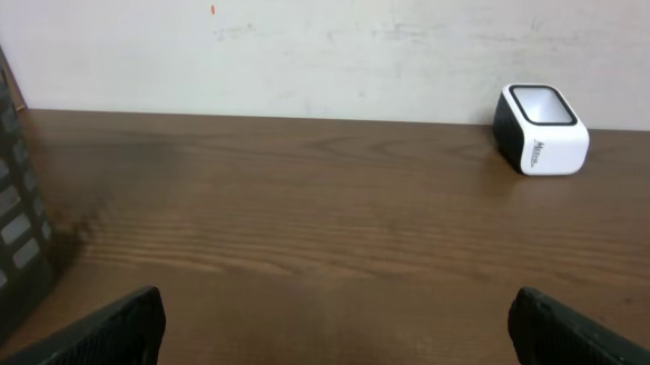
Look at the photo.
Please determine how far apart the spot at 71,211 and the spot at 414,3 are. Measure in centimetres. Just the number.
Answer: 50.8
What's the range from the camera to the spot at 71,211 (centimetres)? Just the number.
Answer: 39.4
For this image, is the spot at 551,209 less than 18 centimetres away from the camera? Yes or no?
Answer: no
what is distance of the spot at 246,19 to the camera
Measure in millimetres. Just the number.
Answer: 535
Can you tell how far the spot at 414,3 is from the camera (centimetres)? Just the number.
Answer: 51.1
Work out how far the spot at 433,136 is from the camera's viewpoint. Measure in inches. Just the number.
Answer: 22.1
